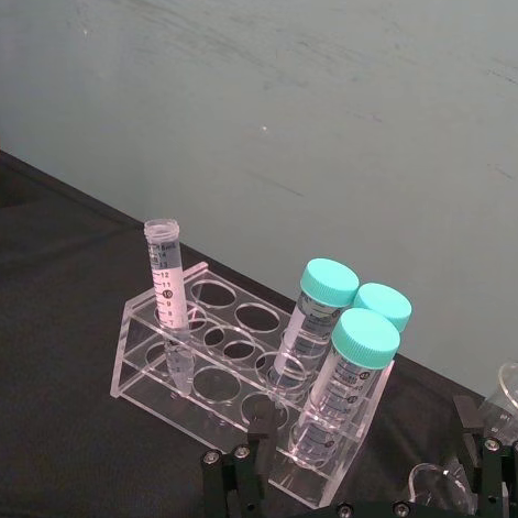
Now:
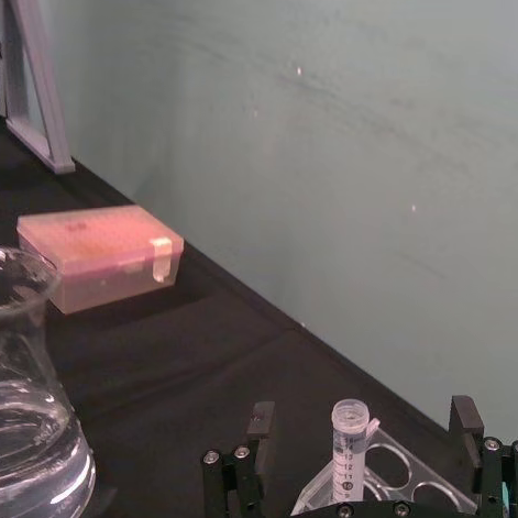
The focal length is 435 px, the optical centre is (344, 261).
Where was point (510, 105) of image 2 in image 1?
[342, 21]
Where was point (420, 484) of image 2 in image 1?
[243, 305]
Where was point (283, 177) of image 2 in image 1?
[126, 104]
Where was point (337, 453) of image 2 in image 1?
[153, 264]
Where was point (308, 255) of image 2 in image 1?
[164, 186]
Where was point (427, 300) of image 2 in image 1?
[285, 218]
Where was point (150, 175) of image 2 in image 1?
out of view
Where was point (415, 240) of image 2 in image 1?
[268, 160]
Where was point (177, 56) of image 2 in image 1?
out of view
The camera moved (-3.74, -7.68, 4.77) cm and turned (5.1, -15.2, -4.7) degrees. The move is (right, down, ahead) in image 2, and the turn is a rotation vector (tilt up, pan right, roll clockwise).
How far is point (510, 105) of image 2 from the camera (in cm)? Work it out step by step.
In image 1: (342, 21)
Lens distortion: small
With the camera's turn undone = (342, 21) rotated by (-5.1, 15.2, 4.7) degrees = (476, 66)
Shift in y = 66 - 105 = -39 px
Pixels from centre = 66 - 261 = -195 px
Depth = (focal length * move down - pixels from centre * move ahead) / shift = (435 * (-7.68) - (-195) * 4.77) / (-39) = (-3340.8 - (-930.15)) / (-39) = -2410.65 / (-39) = 61.8 cm
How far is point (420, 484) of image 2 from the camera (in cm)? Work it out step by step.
In image 1: (243, 305)
Lens distortion: small
With the camera's turn undone = (243, 305) rotated by (-5.1, 15.2, 4.7) degrees = (355, 339)
Shift in y = 339 - 484 = -145 px
Pixels from centre = 339 - 261 = 78 px
Depth = (focal length * move down - pixels from centre * move ahead) / shift = (435 * (-7.68) - 78 * 4.77) / (-145) = (-3340.8 - 372.06) / (-145) = -3712.86 / (-145) = 25.6 cm
